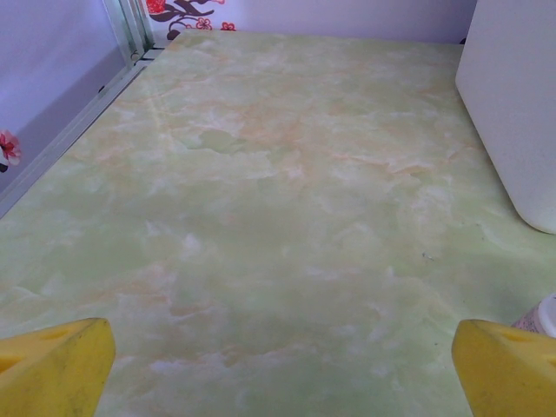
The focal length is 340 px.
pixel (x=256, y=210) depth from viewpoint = 22.1 cm.
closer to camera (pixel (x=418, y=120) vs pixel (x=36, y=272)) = Pixel (x=36, y=272).
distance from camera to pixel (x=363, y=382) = 15.1 cm.
